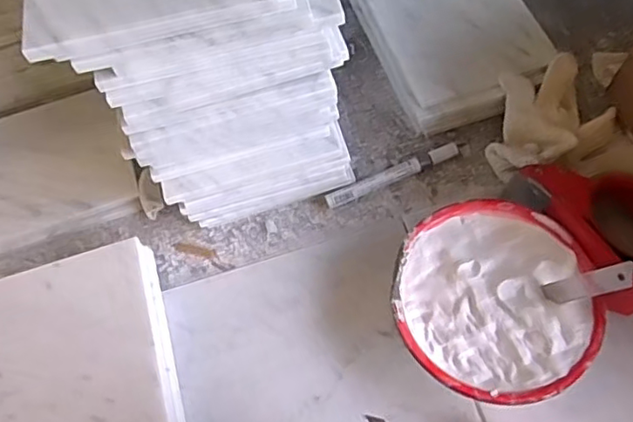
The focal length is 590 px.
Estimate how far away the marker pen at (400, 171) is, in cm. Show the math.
Edges: (326, 204), (459, 146)
Real span across the line of sight ~ 14.5 cm
Span in the image = sqrt((459 - 326)**2 + (204 - 146)**2) = 145 px
Depth = focal length * real span / span in the image = 590 * 14.5 / 145 = 59.0 cm
